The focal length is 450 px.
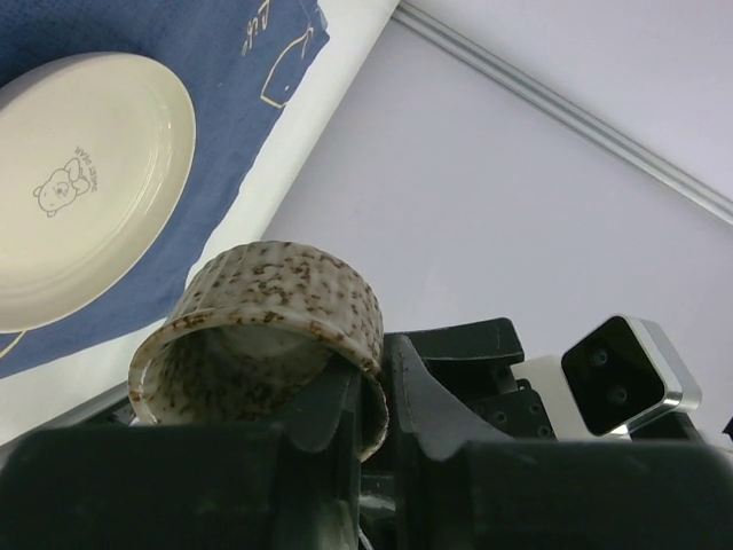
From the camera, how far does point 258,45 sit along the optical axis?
0.419 meters

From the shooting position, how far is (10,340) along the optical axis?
1.083 ft

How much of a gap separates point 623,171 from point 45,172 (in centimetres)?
85.1

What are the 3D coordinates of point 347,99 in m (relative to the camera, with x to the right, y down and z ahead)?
(-0.045, -0.322, 0.815)

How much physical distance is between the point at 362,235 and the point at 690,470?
819 millimetres

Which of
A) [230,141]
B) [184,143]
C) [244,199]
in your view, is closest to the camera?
[184,143]

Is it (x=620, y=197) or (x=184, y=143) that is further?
(x=620, y=197)

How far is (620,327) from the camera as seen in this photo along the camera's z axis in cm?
19.4

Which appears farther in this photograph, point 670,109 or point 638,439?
point 670,109

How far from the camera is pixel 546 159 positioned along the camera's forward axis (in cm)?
80.8

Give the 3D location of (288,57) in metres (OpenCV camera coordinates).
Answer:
(-0.093, -0.239, 0.489)

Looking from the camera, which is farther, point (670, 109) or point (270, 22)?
point (670, 109)

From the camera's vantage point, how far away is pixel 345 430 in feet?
0.271

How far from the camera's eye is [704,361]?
2.729ft

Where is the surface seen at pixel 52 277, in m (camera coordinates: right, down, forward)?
(-0.235, 0.002, 0.325)

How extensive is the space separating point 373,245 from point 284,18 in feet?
1.518

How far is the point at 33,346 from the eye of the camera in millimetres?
360

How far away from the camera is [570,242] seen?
82.1 centimetres

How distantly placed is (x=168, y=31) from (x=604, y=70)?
2.159ft

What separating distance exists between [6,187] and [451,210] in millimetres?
683

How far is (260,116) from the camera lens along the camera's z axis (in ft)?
1.678

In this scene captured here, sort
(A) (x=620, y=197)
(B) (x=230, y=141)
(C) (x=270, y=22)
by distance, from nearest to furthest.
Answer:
(C) (x=270, y=22) → (B) (x=230, y=141) → (A) (x=620, y=197)

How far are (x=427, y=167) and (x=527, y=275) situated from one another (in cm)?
27.2
